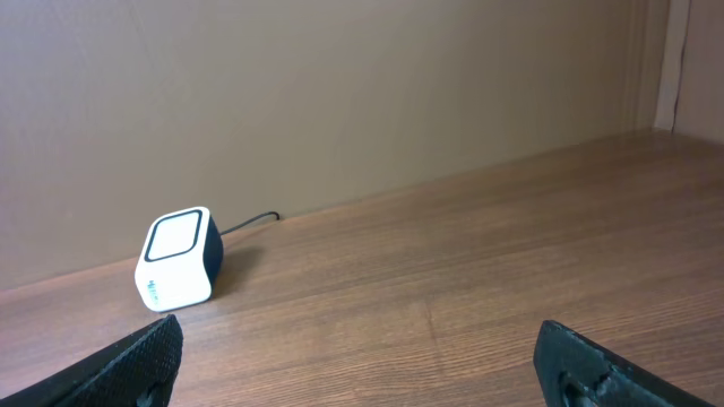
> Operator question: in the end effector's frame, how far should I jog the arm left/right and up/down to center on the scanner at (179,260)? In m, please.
Move 0.224m to the left and 0.182m down.
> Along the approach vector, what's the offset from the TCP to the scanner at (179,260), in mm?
Still 308mm.
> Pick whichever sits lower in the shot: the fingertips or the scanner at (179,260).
The fingertips are lower in the shot.
